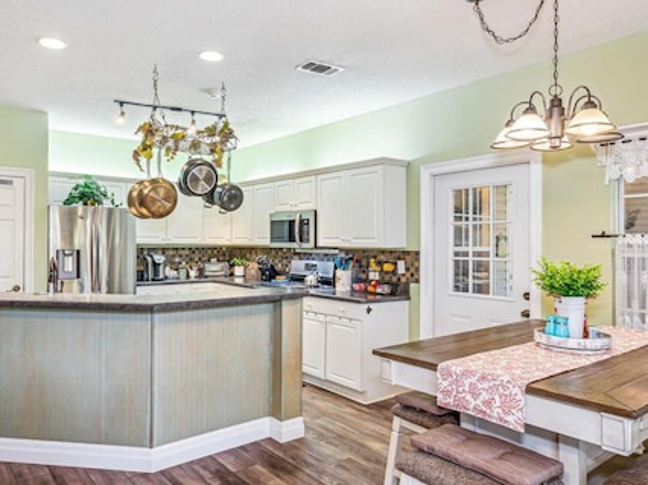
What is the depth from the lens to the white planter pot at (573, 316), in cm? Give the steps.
Edge pixels: (573, 296), (574, 339)
Physical size parallel to the image plane ≈ 19.7 cm
Size in pixels = √((574 - 573)² + (339 - 296)²) = 43 px
Focal length ≈ 510 px
Distance = focal length × physical size / size in pixels = 510 × 19.7 / 43 = 233.7 cm
